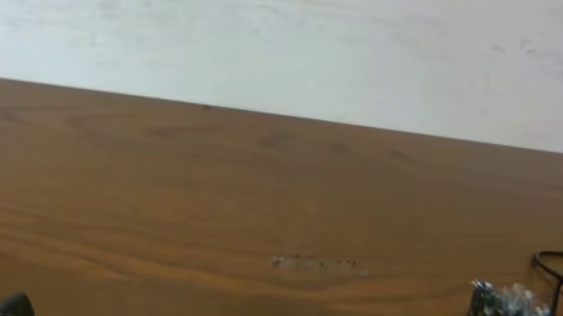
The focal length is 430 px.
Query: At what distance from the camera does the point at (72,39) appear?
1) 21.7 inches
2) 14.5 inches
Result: 1
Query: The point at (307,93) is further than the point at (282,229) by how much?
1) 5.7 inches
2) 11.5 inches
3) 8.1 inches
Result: 3
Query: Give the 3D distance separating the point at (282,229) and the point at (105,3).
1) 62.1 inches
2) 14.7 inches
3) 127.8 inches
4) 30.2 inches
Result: 2
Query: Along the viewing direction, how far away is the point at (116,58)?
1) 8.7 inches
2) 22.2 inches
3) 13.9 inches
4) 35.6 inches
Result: 2
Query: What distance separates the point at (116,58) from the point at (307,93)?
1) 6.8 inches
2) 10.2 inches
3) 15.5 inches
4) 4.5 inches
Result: 2
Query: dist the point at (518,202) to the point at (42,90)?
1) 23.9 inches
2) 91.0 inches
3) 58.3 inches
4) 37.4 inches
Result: 1
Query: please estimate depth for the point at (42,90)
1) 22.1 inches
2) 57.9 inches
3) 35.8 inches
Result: 1
